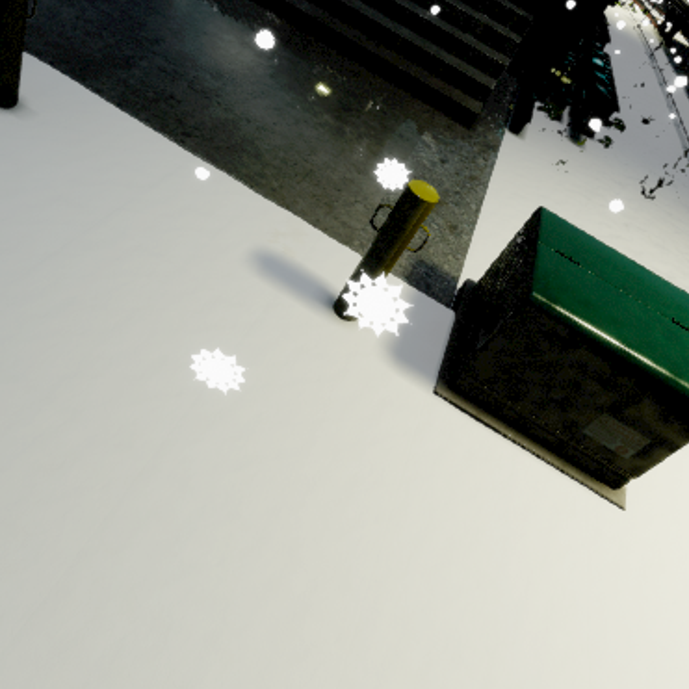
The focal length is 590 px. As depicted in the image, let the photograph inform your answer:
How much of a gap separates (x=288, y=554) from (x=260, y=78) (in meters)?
5.19

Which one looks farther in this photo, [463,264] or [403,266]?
[463,264]

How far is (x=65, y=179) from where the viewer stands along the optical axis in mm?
3965

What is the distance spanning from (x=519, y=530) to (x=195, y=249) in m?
2.75

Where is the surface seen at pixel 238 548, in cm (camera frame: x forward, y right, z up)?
(298, -51, -94)

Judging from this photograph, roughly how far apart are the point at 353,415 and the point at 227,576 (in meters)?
1.25

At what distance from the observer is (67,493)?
2.79 metres

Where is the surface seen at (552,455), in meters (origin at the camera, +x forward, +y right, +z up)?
(4.31, 1.42, -0.73)

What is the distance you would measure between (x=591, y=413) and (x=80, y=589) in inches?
121

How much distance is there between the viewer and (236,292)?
4013mm

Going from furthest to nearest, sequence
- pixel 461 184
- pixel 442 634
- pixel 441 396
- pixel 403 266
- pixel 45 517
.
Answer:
pixel 461 184 > pixel 403 266 > pixel 441 396 > pixel 442 634 > pixel 45 517

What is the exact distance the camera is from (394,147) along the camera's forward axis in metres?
6.62

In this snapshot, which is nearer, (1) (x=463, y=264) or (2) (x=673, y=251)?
(1) (x=463, y=264)

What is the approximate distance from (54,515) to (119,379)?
0.77 m

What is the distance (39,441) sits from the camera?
2872 millimetres

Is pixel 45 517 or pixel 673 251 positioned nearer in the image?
pixel 45 517

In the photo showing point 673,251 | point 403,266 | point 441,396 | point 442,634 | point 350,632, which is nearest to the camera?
point 350,632

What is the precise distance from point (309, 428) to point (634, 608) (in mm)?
2184

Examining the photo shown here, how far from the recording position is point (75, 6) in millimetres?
5619

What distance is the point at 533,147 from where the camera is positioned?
8817mm

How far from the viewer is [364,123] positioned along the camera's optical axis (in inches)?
264

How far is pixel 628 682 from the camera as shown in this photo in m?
3.52

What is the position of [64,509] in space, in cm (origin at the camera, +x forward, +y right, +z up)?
(274, -125, -71)
